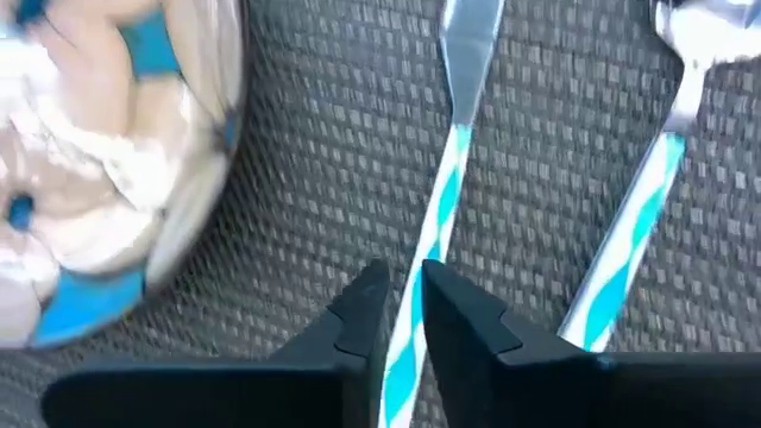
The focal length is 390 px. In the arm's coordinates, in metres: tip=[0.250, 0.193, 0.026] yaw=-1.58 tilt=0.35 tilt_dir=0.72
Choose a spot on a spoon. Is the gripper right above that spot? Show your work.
Spoon: pixel (653, 192)
Where the gripper would land: (427, 255)
Offset right in the picture ≈ 0.071 m
Offset up in the picture ≈ 0.025 m
Picture right, in the arm's axes = (cos(yaw), sin(yaw)) = (cos(-1.58), sin(-1.58)) = (-0.009, -1.000)
Picture up, in the arm's axes = (-sin(yaw), cos(yaw)) = (1.000, -0.009)
Move = offset right × picture right + offset up × picture up = 0.071 × (-0.009, -1.000) + 0.025 × (1.000, -0.009) = (0.024, -0.071) m
Goal = tip + move = (0.250, 0.193) + (0.024, -0.071) = (0.274, 0.122) m
Distance to move = √(0.024² + (-0.071)²) = 0.075 m
Lined up (within 0.02 m)? 0.075 ≥ 0.02, so no
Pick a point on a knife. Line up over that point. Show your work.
Knife: pixel (446, 202)
Where the gripper would land: (427, 255)
Offset right in the picture ≈ 0.007 m
Offset up in the picture ≈ 0.020 m
Picture right, in the arm's axes = (cos(yaw), sin(yaw)) = (cos(-1.58), sin(-1.58)) = (-0.009, -1.000)
Picture up, in the arm's axes = (-sin(yaw), cos(yaw)) = (1.000, -0.009)
Move = offset right × picture right + offset up × picture up = 0.007 × (-0.009, -1.000) + 0.020 × (1.000, -0.009) = (0.020, -0.007) m
Goal = tip + move = (0.250, 0.193) + (0.020, -0.007) = (0.270, 0.186) m
Distance to move = √(0.020² + (-0.007)²) = 0.021 m
Already lined up (within 0.02 m)? 0.021 ≥ 0.02, so no
